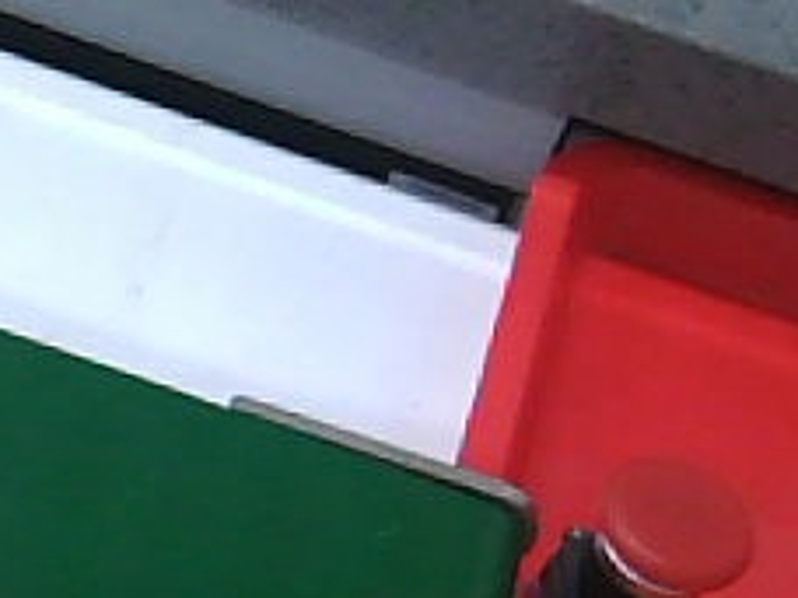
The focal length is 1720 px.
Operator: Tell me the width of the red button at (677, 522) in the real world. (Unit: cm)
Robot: Approximately 3.6 cm.
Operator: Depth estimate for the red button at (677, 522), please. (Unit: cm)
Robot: Approximately 41.2 cm.
